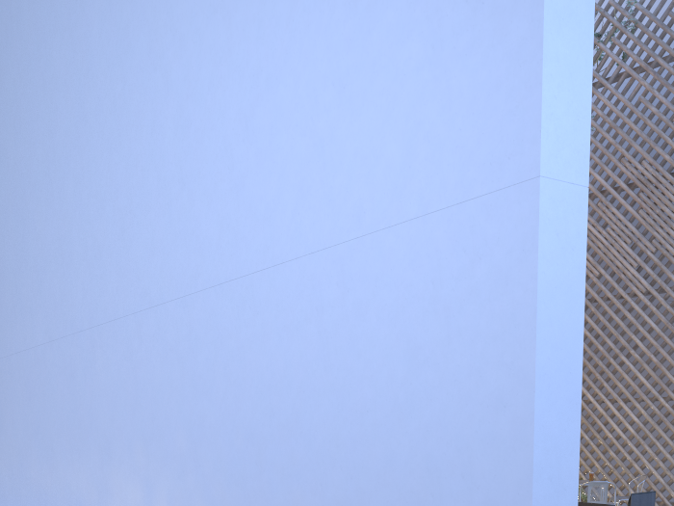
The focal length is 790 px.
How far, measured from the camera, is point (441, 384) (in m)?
2.43

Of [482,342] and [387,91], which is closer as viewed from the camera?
[482,342]

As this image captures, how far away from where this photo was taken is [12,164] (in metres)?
6.62

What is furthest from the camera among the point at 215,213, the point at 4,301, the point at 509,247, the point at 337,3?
the point at 4,301

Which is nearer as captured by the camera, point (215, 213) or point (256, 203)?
point (256, 203)

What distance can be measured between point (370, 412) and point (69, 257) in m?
3.36

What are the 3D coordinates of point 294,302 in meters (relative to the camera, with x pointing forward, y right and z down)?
(3.17, -0.16, 0.18)

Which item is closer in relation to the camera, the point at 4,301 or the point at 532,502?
the point at 532,502

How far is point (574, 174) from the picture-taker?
2.31 metres

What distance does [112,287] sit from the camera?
15.9 feet

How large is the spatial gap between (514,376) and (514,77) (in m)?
0.75

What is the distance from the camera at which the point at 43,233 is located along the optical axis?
5.98 m

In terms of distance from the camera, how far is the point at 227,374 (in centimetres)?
359

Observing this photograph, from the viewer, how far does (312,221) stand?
3.11 meters

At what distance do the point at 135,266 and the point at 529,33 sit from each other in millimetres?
2760

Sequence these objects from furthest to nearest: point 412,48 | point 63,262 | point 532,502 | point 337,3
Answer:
1. point 63,262
2. point 337,3
3. point 412,48
4. point 532,502

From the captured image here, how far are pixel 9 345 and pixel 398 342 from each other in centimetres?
521

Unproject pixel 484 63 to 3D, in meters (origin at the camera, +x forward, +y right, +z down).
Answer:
(2.46, 0.40, -0.47)

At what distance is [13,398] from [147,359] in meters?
3.06

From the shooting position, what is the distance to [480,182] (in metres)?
2.41

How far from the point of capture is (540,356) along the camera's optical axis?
215 cm

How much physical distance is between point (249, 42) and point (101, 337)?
216 cm

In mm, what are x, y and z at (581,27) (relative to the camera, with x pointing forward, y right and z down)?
(2383, 624, -532)
